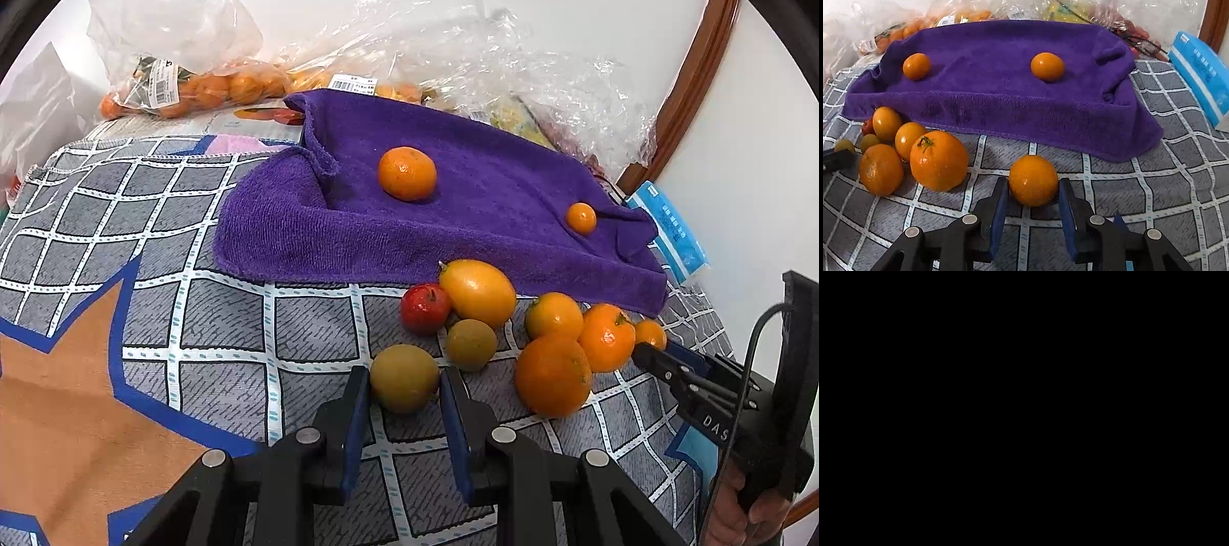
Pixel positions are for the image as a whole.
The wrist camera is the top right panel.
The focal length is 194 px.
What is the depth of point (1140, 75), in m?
0.22
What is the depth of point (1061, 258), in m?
0.10
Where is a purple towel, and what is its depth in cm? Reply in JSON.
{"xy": [992, 97], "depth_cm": 14.1}
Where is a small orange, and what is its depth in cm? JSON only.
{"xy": [1033, 187], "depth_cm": 10.5}
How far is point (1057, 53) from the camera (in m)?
0.26
